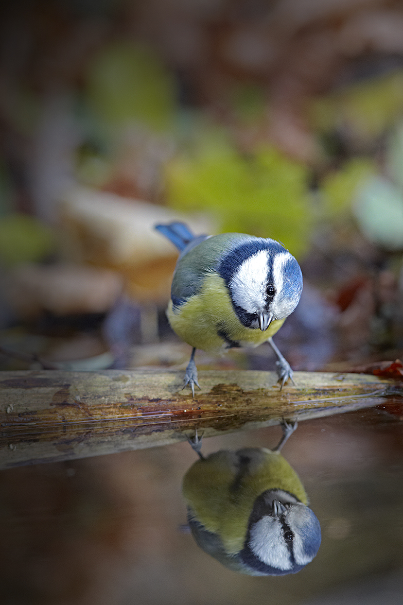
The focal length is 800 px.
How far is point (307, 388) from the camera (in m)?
0.328
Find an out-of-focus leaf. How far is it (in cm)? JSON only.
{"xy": [244, 190], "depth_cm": 51.7}
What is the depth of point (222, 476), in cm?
27.0
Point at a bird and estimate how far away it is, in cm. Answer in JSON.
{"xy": [230, 293], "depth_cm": 31.1}
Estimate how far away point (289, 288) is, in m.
0.297
